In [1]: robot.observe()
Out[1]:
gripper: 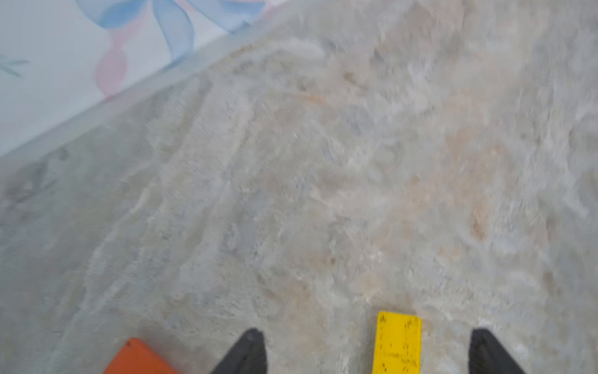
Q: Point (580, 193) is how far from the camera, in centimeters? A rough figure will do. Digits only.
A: 26
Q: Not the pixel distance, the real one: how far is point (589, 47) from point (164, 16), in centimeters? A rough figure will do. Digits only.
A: 44
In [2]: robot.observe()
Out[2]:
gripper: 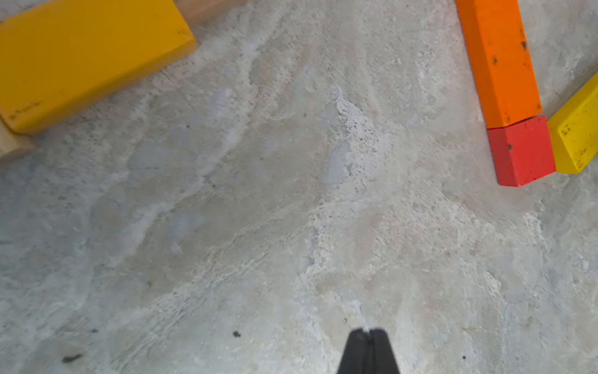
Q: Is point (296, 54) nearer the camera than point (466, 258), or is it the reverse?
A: point (296, 54)
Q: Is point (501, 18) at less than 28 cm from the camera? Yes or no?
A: yes
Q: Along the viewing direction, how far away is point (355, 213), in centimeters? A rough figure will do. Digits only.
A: 17
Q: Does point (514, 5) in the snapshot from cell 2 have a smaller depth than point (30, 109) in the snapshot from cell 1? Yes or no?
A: yes
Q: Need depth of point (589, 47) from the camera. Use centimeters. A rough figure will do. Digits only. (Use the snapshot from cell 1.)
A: 31
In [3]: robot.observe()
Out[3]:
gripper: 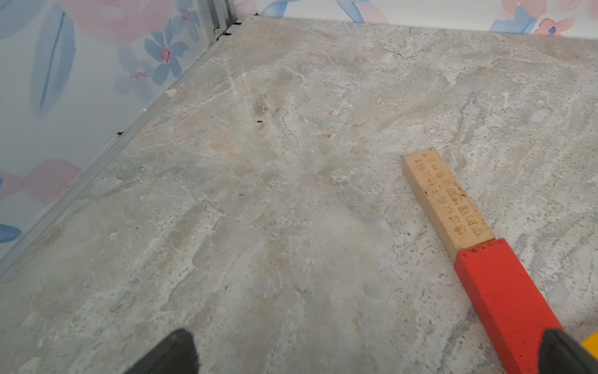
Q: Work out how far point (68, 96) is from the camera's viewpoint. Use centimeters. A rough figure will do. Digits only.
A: 35
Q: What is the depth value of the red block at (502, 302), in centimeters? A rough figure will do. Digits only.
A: 16
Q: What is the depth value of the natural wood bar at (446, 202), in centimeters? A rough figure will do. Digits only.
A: 21
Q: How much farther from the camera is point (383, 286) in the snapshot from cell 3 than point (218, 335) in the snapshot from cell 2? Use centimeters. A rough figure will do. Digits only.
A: 4
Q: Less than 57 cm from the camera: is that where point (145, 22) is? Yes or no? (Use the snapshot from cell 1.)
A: yes
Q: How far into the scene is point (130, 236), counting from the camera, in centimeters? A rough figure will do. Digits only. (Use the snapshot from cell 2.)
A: 15
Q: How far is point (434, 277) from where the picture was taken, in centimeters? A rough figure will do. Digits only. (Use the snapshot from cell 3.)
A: 19
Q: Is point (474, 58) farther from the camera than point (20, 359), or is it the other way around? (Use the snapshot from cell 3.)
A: point (474, 58)
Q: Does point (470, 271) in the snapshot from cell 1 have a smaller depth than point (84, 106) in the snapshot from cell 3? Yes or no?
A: yes
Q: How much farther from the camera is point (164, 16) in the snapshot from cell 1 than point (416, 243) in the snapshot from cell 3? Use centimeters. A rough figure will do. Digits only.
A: 16
